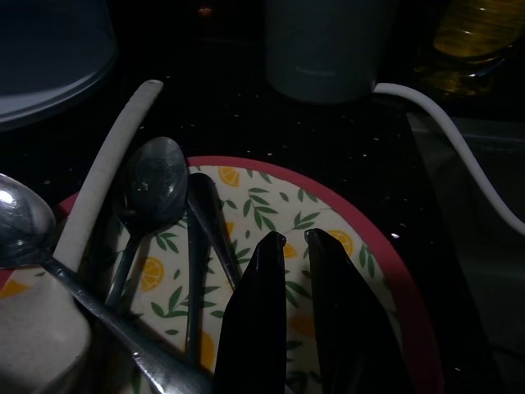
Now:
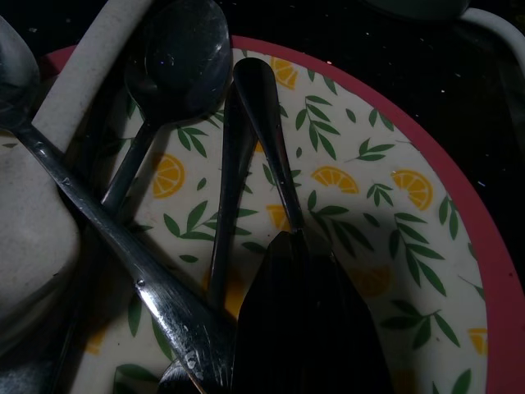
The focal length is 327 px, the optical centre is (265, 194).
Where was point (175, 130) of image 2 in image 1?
[154, 237]
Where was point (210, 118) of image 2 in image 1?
[178, 222]
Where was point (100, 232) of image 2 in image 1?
[106, 324]
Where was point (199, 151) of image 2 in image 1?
[173, 249]
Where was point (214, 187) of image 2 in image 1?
[186, 274]
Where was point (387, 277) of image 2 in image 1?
hidden
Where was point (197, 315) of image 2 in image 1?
[177, 369]
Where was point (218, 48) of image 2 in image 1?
[177, 170]
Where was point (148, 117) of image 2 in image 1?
[132, 233]
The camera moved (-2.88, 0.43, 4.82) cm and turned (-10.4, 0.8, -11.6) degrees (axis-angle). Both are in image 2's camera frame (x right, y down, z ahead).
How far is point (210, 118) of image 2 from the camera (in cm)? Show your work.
Same point in image 1: (178, 222)
Lens distortion: small
Without the rotation = (178, 222) rotated by (10.4, -0.8, 11.6) degrees = (175, 144)
Shift in x = 175 - 210 = -35 px
Pixels from centre = 175 - 265 = -90 px
Depth = (focal length * move right - pixels from centre * move ahead) / shift = (327 * (-2.88) - (-90) * 4.82) / (-35) = (-941.76 - (-433.8)) / (-35) = -507.96 / (-35) = 14.5 cm
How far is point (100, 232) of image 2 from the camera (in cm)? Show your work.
Same point in image 1: (106, 324)
Lens distortion: small
Without the rotation = (106, 324) rotated by (10.4, -0.8, 11.6) degrees = (91, 227)
Shift in x = 91 - 100 = -9 px, too small to triangulate
Estimated depth ~ 9.0 cm
